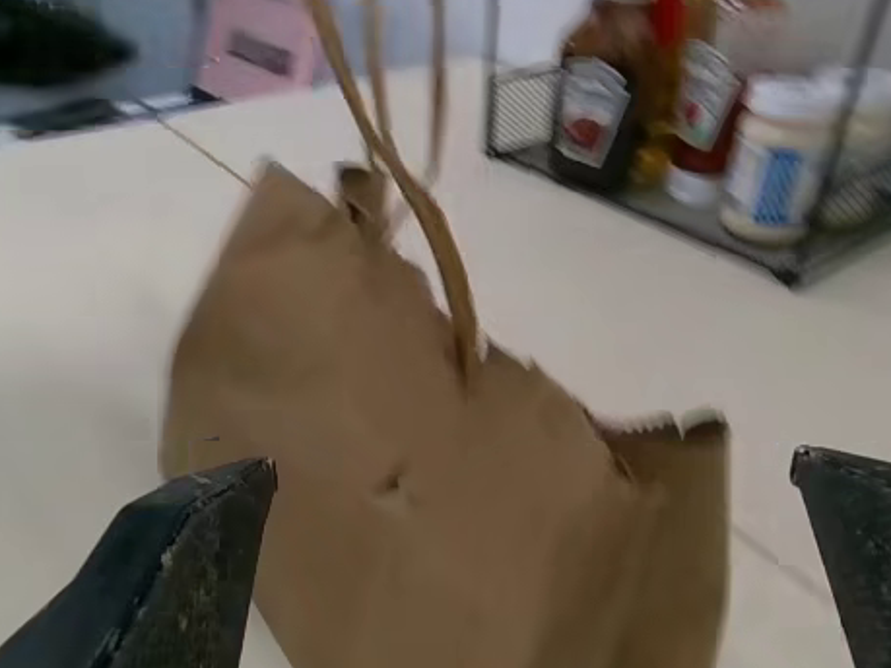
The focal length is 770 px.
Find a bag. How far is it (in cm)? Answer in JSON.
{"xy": [431, 560], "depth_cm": 18.6}
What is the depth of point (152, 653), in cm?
6.6
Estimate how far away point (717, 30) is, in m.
0.496
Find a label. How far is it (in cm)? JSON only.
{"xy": [594, 94], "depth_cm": 54.0}
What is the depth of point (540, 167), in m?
0.597
